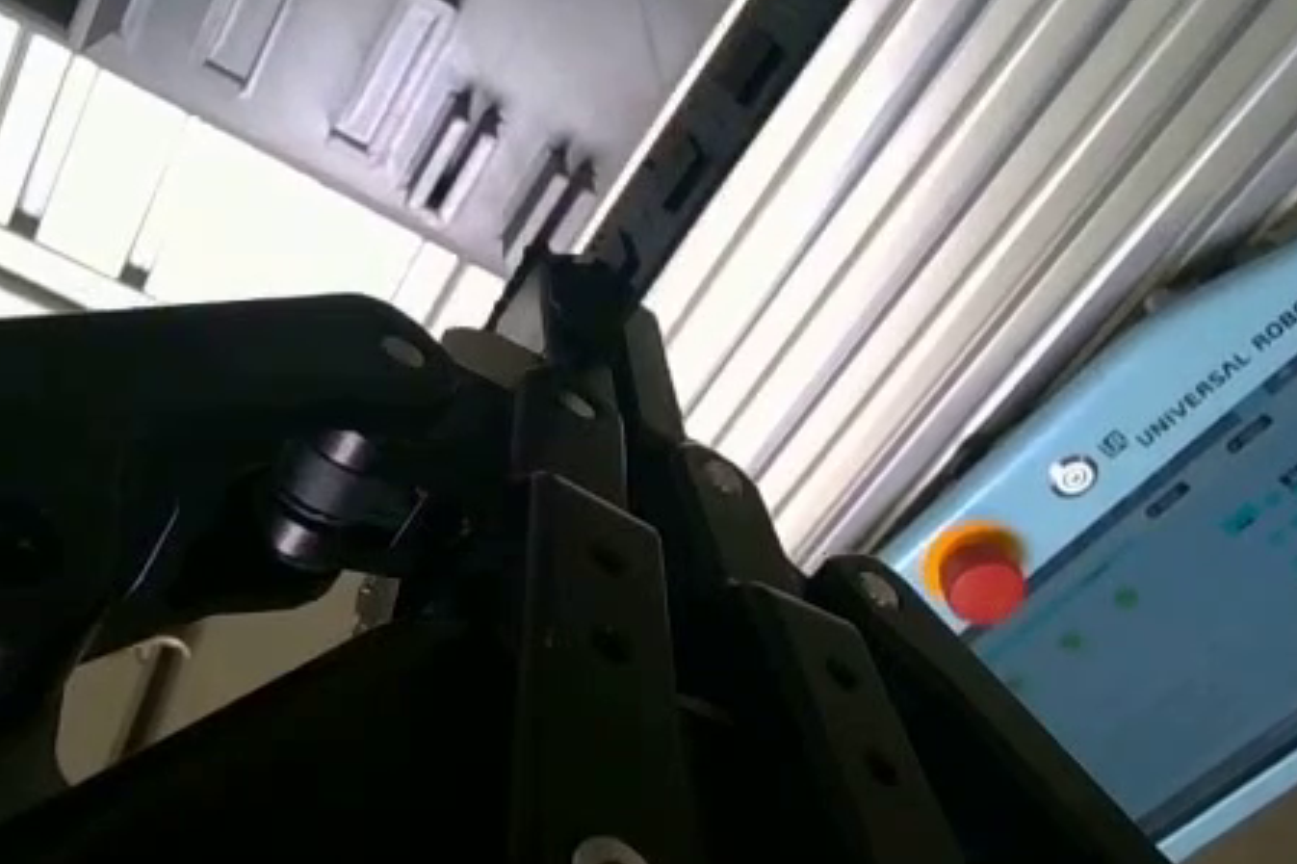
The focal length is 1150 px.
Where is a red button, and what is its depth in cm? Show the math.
Pixel: (983, 579)
Opposite edges: (966, 547), (998, 622)
Apparent size = √((998 − 966)² + (622 − 547)²) = 82 px
Actual size ≈ 3.1 cm
Distance from the camera = focal length × actual size ÷ apparent size = 1150 × 3.1 ÷ 82 = 43.5 cm
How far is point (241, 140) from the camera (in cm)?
36.8
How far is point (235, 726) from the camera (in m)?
0.07
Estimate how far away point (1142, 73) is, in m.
0.37
